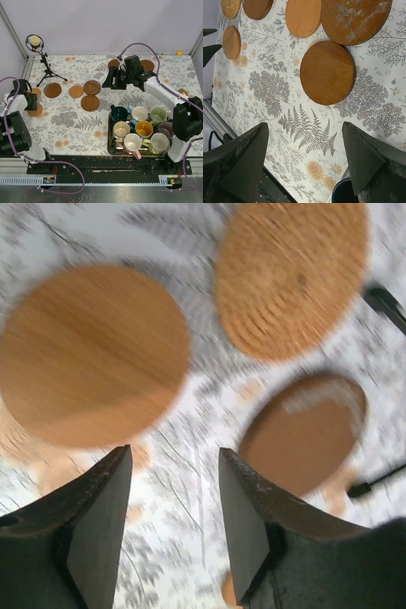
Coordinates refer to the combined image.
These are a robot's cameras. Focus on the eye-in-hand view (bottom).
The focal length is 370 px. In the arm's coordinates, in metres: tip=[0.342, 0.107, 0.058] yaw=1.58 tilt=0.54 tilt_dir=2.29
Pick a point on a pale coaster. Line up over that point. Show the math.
Pale coaster: pixel (92, 355)
Going straight down, the gripper lands at: (137, 406)
Error right in the image ≈ -0.020 m
Error up in the image ≈ 0.031 m
Image right, in the arm's axes = (cos(yaw), sin(yaw)) = (cos(1.58), sin(1.58)) = (-0.009, 1.000)
Image up, in the arm's axes = (-sin(yaw), cos(yaw)) = (-1.000, -0.009)
Move = error right × image right + error up × image up = -0.020 × (-0.009, 1.000) + 0.031 × (-1.000, -0.009) = (-0.031, -0.020) m
New position = tip + move = (0.342, 0.107) + (-0.031, -0.020) = (0.311, 0.087) m
Distance to move = √((-0.031)² + (-0.020)²) = 0.037 m
Already lined up (within 0.02 m)? 0.037 ≥ 0.02, so no
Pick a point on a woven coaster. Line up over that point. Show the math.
Woven coaster: pixel (293, 279)
Going straight down, the gripper lands at: (137, 406)
Error right in the image ≈ 0.089 m
Error up in the image ≈ 0.055 m
Image right, in the arm's axes = (cos(yaw), sin(yaw)) = (cos(1.58), sin(1.58)) = (-0.009, 1.000)
Image up, in the arm's axes = (-sin(yaw), cos(yaw)) = (-1.000, -0.009)
Move = error right × image right + error up × image up = 0.089 × (-0.009, 1.000) + 0.055 × (-1.000, -0.009) = (-0.056, 0.089) m
New position = tip + move = (0.342, 0.107) + (-0.056, 0.089) = (0.286, 0.196) m
Distance to move = √((-0.056)² + 0.089²) = 0.105 m
Already lined up (within 0.02 m)? 0.105 ≥ 0.02, so no
